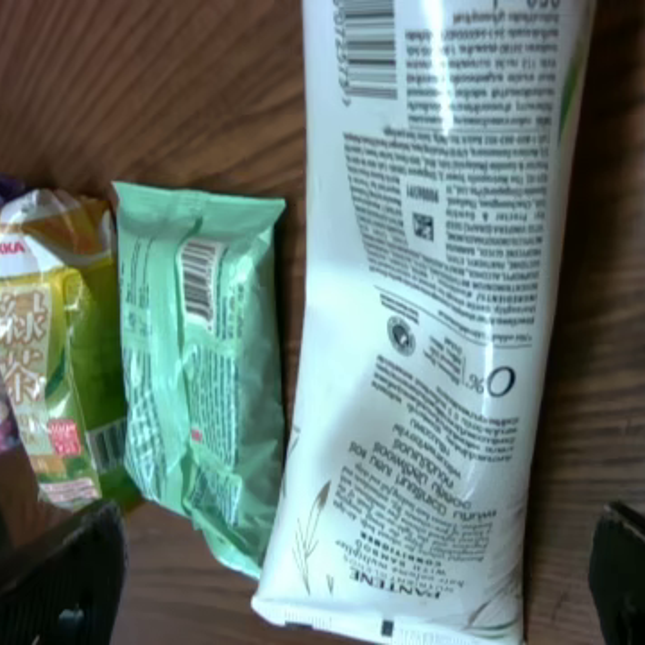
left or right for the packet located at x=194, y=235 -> left
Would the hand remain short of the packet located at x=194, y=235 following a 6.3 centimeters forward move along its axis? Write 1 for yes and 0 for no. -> 1
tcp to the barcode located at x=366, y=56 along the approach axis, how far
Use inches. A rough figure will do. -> around 1 inch
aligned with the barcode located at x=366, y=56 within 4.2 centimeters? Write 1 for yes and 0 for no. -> 0
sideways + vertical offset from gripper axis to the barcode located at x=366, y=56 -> right: 0.2 centimeters and up: 7.1 centimeters
